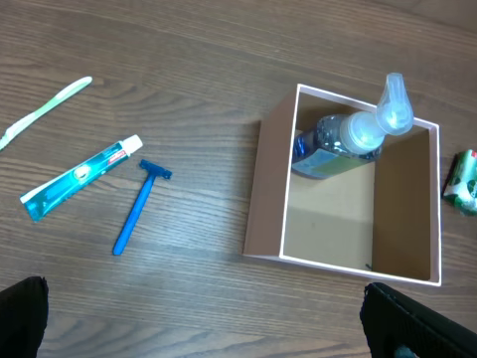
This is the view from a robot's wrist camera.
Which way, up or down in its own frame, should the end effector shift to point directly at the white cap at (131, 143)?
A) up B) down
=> B) down
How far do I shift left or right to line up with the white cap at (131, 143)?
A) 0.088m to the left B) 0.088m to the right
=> A) 0.088m to the left
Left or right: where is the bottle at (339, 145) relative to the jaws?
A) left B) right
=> B) right
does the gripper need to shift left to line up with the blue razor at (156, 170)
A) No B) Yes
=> B) Yes
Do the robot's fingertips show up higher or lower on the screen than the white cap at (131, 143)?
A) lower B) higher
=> A) lower
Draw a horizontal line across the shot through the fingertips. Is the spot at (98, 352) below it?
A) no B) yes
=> B) yes
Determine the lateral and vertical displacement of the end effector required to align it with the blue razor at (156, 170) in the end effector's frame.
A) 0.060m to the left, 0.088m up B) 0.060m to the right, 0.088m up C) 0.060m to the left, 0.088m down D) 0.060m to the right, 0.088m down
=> C) 0.060m to the left, 0.088m down
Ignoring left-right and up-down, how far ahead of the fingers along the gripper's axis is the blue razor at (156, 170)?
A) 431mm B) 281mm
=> B) 281mm
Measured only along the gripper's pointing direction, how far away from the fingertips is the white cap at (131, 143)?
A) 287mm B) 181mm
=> A) 287mm
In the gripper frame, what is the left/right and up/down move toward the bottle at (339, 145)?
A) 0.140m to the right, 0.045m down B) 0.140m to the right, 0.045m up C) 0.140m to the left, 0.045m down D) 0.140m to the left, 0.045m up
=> A) 0.140m to the right, 0.045m down
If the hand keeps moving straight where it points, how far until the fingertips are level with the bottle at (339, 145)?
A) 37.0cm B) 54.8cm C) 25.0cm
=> C) 25.0cm
